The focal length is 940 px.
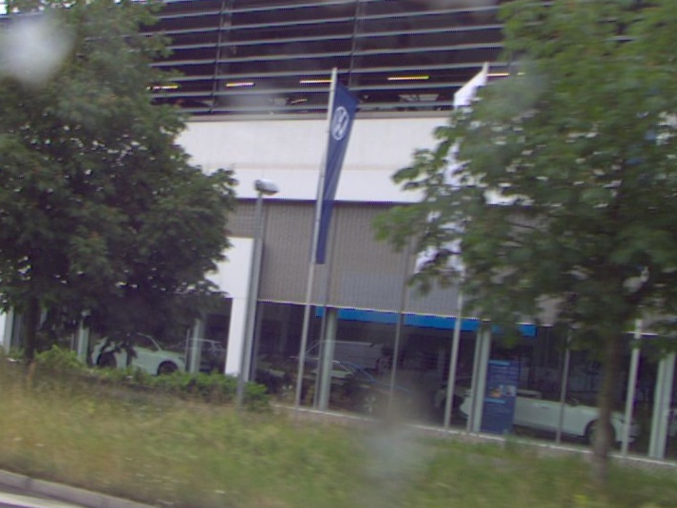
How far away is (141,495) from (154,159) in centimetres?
878

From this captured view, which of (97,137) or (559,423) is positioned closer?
(97,137)

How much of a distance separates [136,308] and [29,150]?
309 centimetres

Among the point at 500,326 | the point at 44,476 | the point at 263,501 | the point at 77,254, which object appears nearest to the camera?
the point at 263,501

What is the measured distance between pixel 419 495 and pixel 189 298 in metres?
8.40

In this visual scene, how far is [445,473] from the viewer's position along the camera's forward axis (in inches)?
401

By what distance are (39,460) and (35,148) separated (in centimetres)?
618

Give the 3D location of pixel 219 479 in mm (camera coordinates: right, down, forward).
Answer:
(-1154, 2103, 8906)

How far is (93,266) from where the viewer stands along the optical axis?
45.6 feet

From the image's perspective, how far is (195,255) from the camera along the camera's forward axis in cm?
1568

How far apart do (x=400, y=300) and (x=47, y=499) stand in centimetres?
1949

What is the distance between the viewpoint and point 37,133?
14435 millimetres

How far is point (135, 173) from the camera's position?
15286 mm

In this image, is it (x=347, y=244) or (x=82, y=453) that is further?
(x=347, y=244)

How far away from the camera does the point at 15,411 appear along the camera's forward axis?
1022cm

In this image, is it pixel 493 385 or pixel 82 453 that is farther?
pixel 493 385

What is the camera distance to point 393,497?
9262 millimetres

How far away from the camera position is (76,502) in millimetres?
8424

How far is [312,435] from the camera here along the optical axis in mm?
12089

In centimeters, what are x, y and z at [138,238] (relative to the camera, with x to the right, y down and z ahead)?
(-336, -26, 1550)

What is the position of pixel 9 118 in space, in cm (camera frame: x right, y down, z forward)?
(-553, -220, 1545)

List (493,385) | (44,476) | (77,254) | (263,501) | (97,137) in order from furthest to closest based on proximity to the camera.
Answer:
(493,385) → (97,137) → (77,254) → (44,476) → (263,501)

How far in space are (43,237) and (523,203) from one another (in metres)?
8.01
